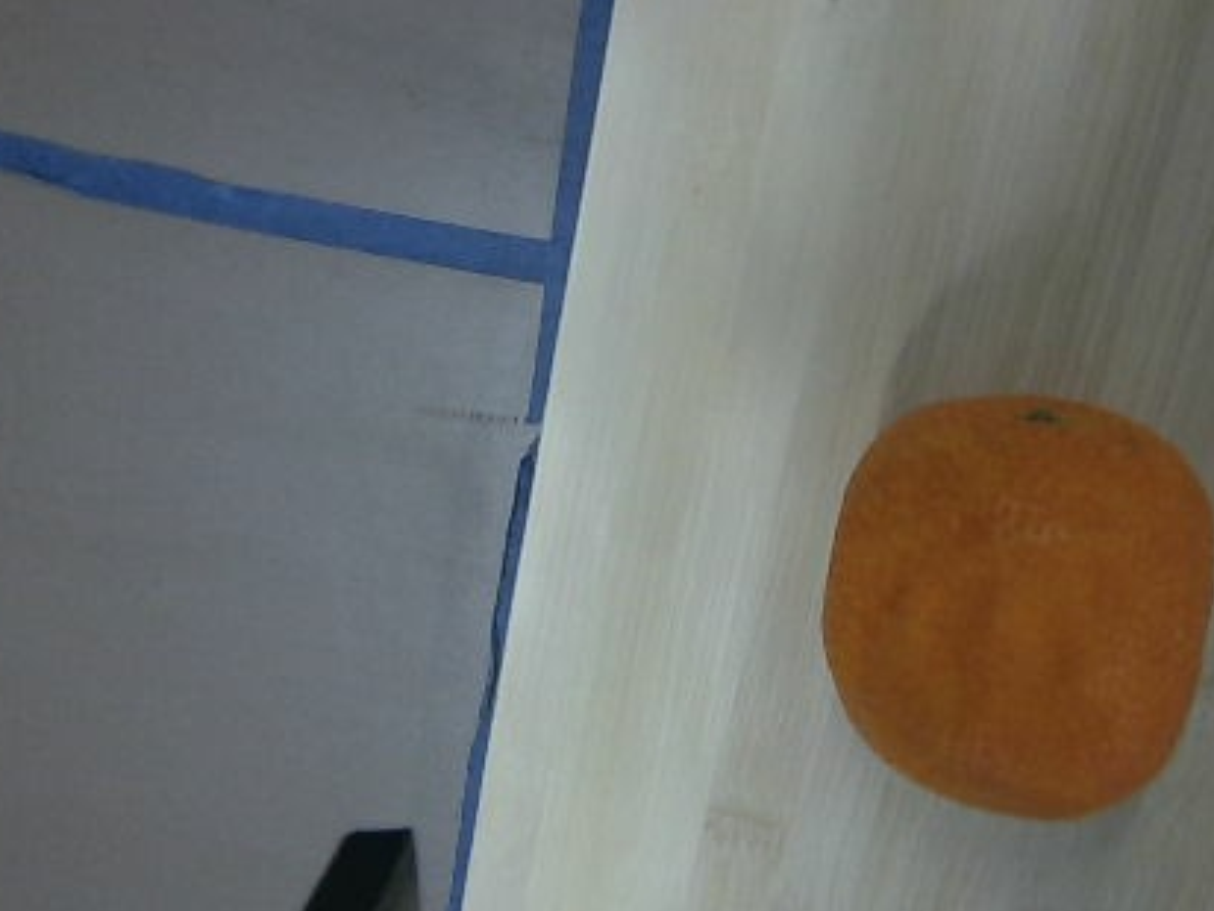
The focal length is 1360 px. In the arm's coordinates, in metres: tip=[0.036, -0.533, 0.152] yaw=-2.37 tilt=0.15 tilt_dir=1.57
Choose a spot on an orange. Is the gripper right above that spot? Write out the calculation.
Orange: at (1024, 545)
Where the gripper would land: (839, 581)
Offset right in the picture ≈ 0.031 m
Offset up in the picture ≈ 0.012 m
Picture right, in the arm's axes = (cos(yaw), sin(yaw)) = (cos(-2.37), sin(-2.37)) = (-0.717, -0.697)
Picture up, in the arm's axes = (-sin(yaw), cos(yaw)) = (0.697, -0.717)
Move = offset right × picture right + offset up × picture up = 0.031 × (-0.717, -0.697) + 0.012 × (0.697, -0.717) = (-0.014, -0.030) m
Target = tip + move = (0.036, -0.533) + (-0.014, -0.030) = (0.022, -0.563) m
Distance to move = √((-0.014)² + (-0.030)²) = 0.033 m
Lined up (within 0.02 m)? 0.033 ≥ 0.02, so no
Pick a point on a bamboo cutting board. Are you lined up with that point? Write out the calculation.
Bamboo cutting board: at (959, 121)
Where the gripper would land: (839, 581)
Offset right in the picture ≈ 0.024 m
Offset up in the picture ≈ 0.080 m
Picture right, in the arm's axes = (cos(yaw), sin(yaw)) = (cos(-2.37), sin(-2.37)) = (-0.717, -0.697)
Picture up, in the arm's axes = (-sin(yaw), cos(yaw)) = (0.697, -0.717)
Move = offset right × picture right + offset up × picture up = 0.024 × (-0.717, -0.697) + 0.080 × (0.697, -0.717) = (0.039, -0.074) m
Target = tip + move = (0.036, -0.533) + (0.039, -0.074) = (0.075, -0.607) m
Distance to move = √(0.039² + (-0.074)²) = 0.084 m
Lined up (within 0.02 m)? 0.084 ≥ 0.02, so no
